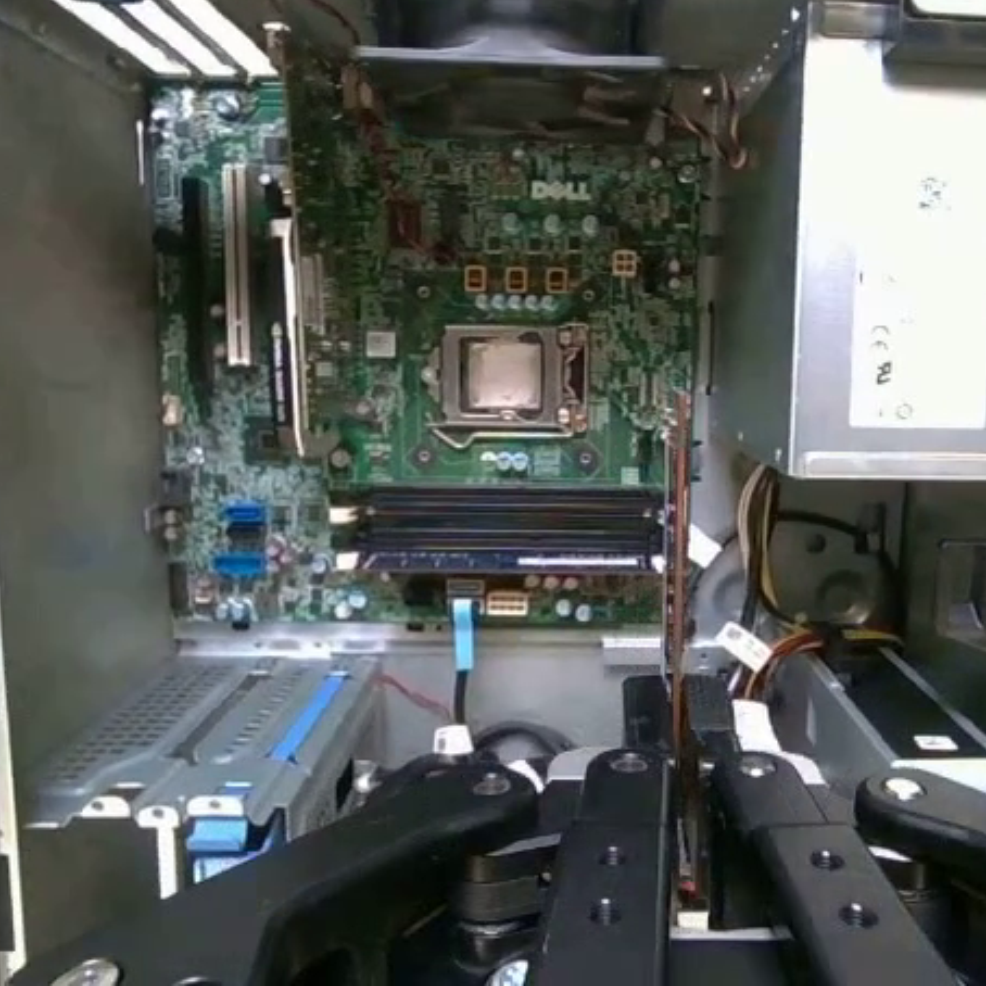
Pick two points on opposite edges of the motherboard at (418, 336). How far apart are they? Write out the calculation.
True span ≈ 24.3 cm
Edges: (162, 338), (694, 335)
Apparent span = sqrt((694 - 162)^2 + (338 - 335)^2) = 532 px
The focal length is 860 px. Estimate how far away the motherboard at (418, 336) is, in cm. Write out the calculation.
Distance = focal length * true span / apparent span = 860 * 24.3 / 532 = 39.3 cm
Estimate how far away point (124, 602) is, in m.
0.362
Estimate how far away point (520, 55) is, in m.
0.246
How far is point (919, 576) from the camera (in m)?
0.403
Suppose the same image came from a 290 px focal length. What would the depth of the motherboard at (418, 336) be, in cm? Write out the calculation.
Distance = focal length * true span / apparent span = 290 * 24.3 / 532 = 13.2 cm
